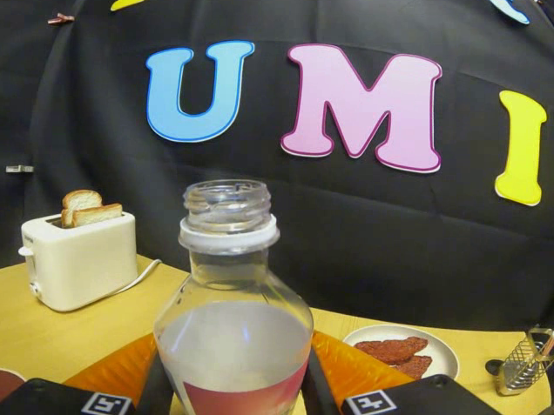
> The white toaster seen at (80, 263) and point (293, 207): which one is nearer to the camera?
the white toaster seen at (80, 263)
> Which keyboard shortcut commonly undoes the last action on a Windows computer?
Ctrl+Z
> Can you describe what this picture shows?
A gripper with orange fingers holds an open clear bottle over a wooden-looking table with a toaster, a plate of reddish-brown food and a small wire basket, in front of a black cloth decorated with colorful letters.
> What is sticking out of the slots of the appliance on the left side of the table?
Slices of bread are sticking out of the toaster.
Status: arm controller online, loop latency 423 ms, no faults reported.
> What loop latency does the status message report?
The reported loop latency is 423 ms.
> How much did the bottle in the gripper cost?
I can't tell the bottle's price from the photo.
